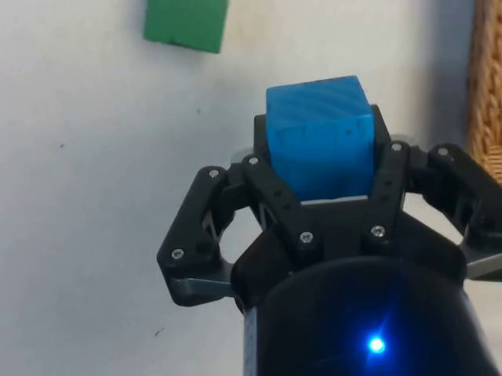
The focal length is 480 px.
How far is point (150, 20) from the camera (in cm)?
30.1
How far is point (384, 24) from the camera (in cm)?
36.0
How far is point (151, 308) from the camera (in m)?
0.48
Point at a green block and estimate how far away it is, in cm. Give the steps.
Position in the image: (192, 23)
Edge pixels: (147, 14), (223, 27)
Apparent size = √((223 - 147)² + (27 - 14)²) = 77 px
Actual size ≈ 4.8 cm
Distance = focal length × actual size / apparent size = 480 × 4.8 / 77 = 29.9 cm
